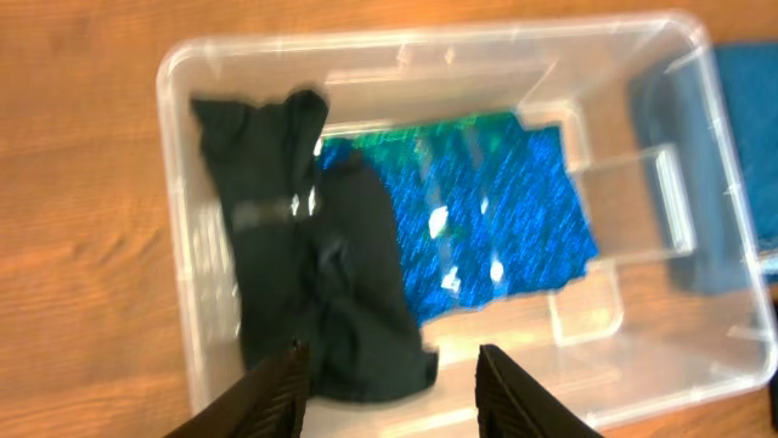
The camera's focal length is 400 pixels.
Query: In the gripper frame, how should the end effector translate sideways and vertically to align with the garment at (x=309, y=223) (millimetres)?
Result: 55 to the left and 49 down
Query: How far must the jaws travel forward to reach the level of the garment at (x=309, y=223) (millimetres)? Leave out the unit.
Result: 172
